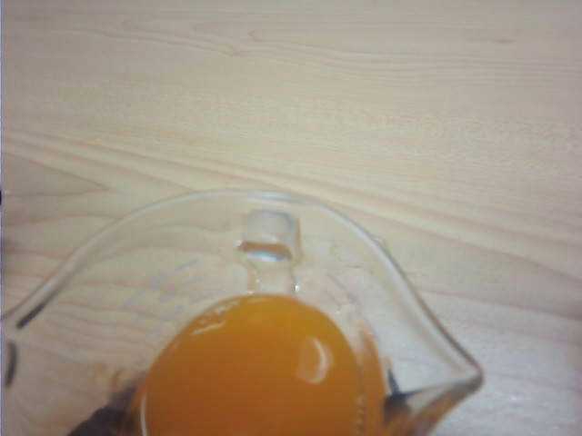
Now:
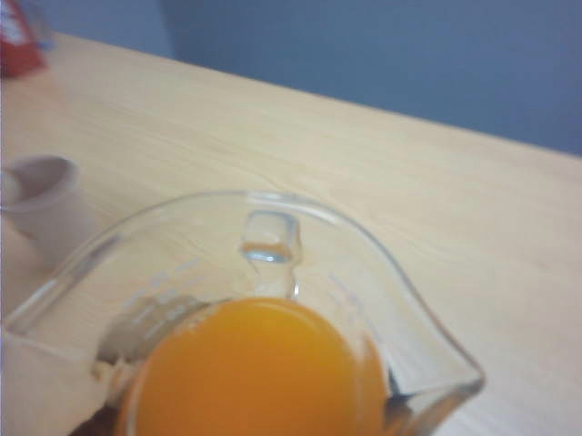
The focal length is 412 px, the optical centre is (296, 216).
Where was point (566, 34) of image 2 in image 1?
out of view
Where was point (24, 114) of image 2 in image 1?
out of view
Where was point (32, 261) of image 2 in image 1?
out of view
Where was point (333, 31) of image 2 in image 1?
out of view
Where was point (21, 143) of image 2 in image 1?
out of view
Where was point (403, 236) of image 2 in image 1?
[301, 48]
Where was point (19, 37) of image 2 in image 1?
out of view
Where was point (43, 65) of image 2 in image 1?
out of view
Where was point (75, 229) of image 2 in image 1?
out of view
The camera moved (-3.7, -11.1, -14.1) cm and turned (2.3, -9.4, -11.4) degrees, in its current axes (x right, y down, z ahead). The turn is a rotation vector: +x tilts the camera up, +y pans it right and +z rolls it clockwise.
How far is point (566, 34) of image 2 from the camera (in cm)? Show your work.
Match in image 1: out of view, so can't triangulate
Estimated depth ≈ 117.5 cm
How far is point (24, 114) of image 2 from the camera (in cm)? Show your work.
Match in image 1: out of view, so can't triangulate
Estimated depth ≈ 65.0 cm
